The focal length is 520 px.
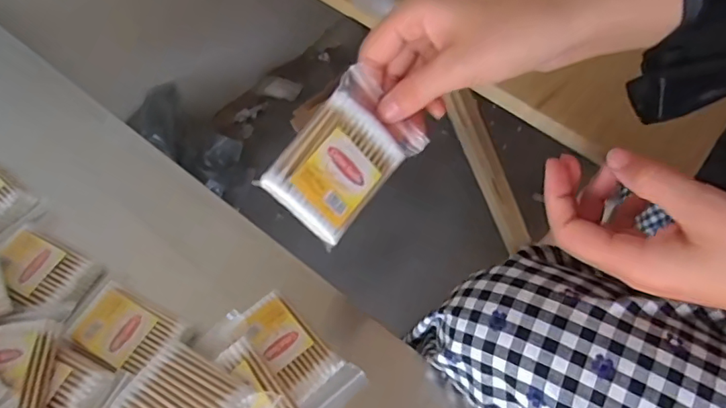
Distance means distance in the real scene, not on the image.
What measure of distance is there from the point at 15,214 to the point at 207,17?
78.8 cm

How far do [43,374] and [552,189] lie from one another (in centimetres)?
32.4

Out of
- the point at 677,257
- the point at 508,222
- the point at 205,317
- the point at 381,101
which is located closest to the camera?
the point at 677,257

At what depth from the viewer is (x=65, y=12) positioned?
1.062m

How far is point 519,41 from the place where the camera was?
267mm

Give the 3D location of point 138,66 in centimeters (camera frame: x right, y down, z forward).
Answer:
(-49.9, -30.6, 114.0)

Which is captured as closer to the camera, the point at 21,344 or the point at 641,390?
the point at 641,390

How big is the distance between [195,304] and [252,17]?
0.824 metres

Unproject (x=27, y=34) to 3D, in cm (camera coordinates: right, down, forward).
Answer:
(-70.3, -35.4, 106.7)

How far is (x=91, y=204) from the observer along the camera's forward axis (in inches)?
16.28

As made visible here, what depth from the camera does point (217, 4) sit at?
41.65 inches

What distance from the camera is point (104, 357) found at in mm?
341

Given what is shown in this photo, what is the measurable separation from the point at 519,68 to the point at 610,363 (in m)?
0.161

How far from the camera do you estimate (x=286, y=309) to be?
1.200 feet

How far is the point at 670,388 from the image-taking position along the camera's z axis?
27.0cm

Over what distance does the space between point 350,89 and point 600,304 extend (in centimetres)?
18.5

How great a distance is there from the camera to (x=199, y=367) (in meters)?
0.324

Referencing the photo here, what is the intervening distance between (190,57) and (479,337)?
1028 millimetres

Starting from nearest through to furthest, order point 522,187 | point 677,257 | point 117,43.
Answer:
point 677,257 < point 522,187 < point 117,43

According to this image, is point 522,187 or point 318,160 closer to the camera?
point 318,160

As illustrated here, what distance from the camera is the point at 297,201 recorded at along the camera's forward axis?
0.283m

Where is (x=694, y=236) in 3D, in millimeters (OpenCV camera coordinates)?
(157, 15, 251)

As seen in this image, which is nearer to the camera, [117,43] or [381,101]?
[381,101]
